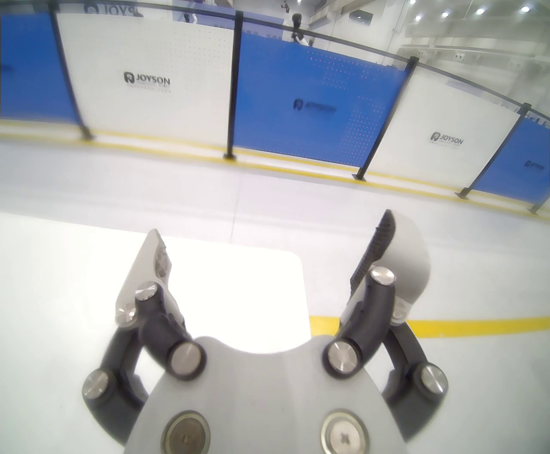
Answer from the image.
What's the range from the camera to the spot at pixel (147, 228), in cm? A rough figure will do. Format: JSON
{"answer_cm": 129}

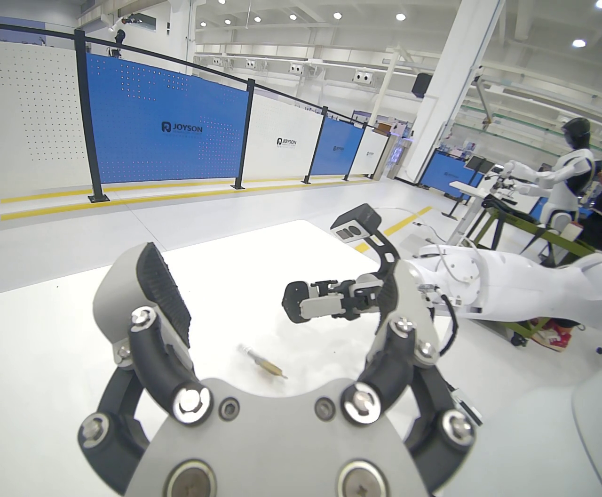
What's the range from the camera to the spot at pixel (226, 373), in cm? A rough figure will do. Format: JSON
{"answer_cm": 35}

